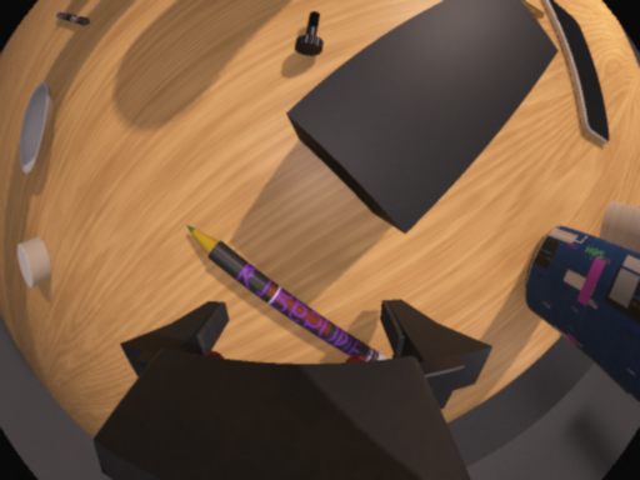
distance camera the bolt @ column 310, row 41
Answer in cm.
Its depth is about 6.8 centimetres.
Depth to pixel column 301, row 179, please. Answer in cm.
It's 9.5 centimetres away.
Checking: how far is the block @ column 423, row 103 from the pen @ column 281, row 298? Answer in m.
approx 0.092 metres
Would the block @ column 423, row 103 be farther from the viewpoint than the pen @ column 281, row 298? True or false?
false
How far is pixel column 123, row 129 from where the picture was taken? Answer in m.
That's 0.085 metres.
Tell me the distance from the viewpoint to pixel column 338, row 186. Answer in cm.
Approximately 9.6 centimetres.
